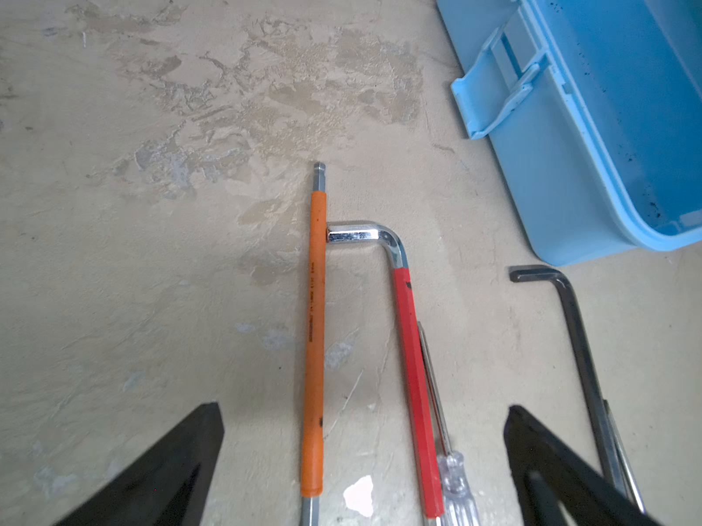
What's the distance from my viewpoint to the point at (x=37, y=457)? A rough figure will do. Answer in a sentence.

I'd say 6 in.

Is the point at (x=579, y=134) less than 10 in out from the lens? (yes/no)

yes

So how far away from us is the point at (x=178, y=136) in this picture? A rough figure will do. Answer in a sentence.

It's about 8 in away.

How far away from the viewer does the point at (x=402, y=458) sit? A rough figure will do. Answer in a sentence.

I'd say 7 in.

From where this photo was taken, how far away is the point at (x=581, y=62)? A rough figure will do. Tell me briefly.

Approximately 11 in.

